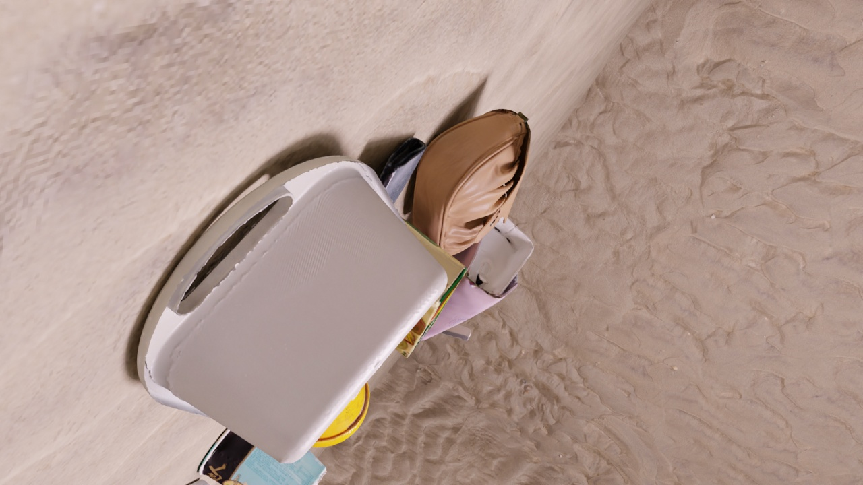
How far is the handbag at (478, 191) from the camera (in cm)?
74.5
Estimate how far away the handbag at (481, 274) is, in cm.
91.3
